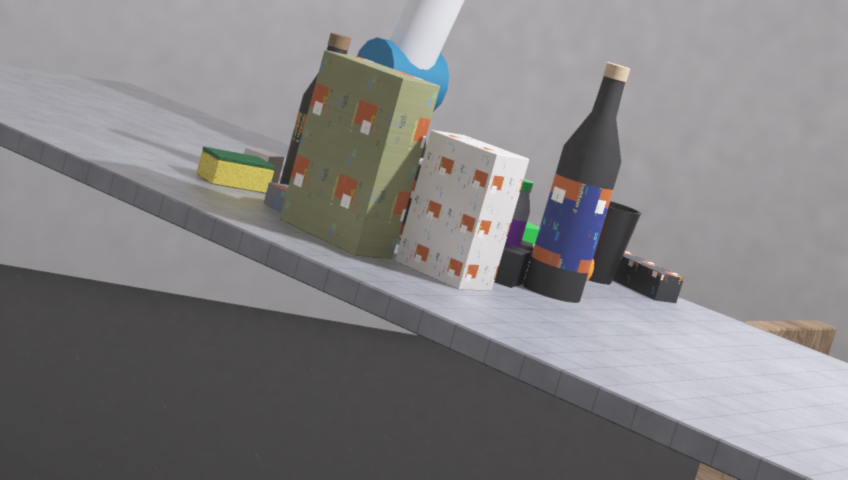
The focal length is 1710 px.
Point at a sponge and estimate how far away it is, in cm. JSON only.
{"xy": [235, 170], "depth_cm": 229.3}
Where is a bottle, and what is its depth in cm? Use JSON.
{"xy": [579, 198], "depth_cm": 212.2}
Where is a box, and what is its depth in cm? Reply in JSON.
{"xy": [461, 211], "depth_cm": 203.3}
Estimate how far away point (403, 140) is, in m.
2.06
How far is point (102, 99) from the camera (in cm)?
280.7
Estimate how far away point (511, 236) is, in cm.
220.8
